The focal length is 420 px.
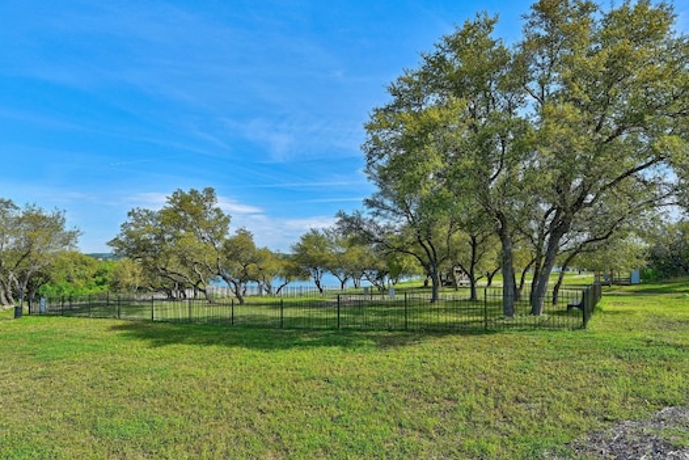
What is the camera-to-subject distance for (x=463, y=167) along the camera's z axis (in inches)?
461

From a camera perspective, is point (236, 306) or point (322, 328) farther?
point (236, 306)

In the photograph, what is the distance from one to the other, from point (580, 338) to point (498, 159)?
18.0 ft

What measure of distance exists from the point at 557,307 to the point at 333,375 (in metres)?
12.4

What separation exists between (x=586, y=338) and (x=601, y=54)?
751 centimetres

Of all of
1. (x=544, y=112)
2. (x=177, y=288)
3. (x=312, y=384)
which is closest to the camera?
(x=312, y=384)

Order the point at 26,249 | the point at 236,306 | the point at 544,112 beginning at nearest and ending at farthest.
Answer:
the point at 544,112, the point at 236,306, the point at 26,249

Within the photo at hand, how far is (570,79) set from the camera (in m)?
12.4

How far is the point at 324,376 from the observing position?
7.80 m

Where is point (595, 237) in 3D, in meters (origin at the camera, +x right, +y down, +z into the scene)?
(8.76, 0.28, 15.21)

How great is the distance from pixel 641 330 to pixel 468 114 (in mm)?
8190

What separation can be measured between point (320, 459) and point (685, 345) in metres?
9.03

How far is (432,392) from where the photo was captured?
270 inches

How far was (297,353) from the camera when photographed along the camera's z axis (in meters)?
9.80

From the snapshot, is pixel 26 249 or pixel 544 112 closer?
pixel 544 112

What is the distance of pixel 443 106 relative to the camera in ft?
45.7

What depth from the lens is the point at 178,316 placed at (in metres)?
17.2

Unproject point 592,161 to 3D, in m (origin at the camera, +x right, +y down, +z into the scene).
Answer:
(6.42, -1.76, 11.27)

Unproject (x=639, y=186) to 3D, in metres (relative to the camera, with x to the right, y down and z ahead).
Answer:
(9.15, -1.34, 13.55)

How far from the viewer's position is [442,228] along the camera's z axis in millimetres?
24298

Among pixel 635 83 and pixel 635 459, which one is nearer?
pixel 635 459

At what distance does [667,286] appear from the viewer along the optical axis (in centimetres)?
3393

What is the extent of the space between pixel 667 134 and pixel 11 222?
35064 mm
